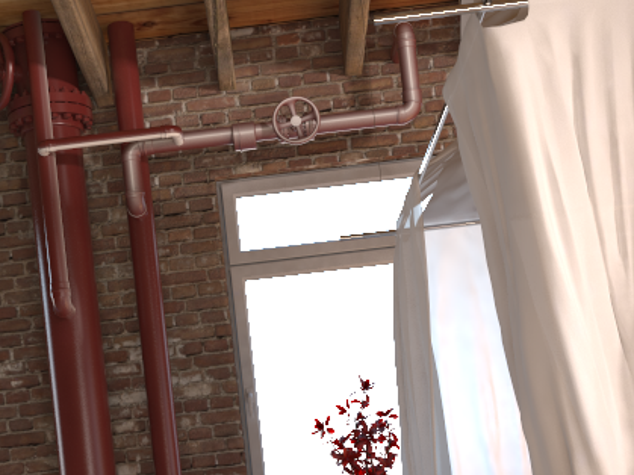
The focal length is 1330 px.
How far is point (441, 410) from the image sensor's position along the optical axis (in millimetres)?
4383

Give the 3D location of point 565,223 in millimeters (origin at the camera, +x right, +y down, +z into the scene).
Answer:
(492, -24, 2727)

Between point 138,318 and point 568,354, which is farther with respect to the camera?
point 138,318

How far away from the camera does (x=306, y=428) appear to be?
6.24 m

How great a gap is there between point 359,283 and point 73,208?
138 cm

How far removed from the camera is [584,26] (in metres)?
2.82

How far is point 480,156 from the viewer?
3033 mm

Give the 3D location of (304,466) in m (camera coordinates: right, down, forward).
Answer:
(-0.05, 1.07, 6.20)

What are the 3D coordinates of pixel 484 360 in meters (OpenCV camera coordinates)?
(0.62, 0.45, 4.95)

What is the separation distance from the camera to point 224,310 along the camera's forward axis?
20.5ft

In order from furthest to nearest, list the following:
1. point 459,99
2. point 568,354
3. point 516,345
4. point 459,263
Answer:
point 459,263
point 459,99
point 516,345
point 568,354

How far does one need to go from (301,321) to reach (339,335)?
0.19m

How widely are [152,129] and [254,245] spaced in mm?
862

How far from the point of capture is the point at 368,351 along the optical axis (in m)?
6.31

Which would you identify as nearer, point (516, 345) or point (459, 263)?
point (516, 345)

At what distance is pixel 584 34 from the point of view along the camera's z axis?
2819mm

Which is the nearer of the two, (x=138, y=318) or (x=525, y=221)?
(x=525, y=221)

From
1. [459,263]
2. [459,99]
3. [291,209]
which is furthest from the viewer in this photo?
[291,209]

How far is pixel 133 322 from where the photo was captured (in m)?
6.23

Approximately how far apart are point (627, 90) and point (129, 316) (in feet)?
12.4

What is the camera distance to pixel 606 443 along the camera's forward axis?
2.63 metres

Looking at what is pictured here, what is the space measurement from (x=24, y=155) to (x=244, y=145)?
3.67 feet

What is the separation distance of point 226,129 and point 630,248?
3.42 m
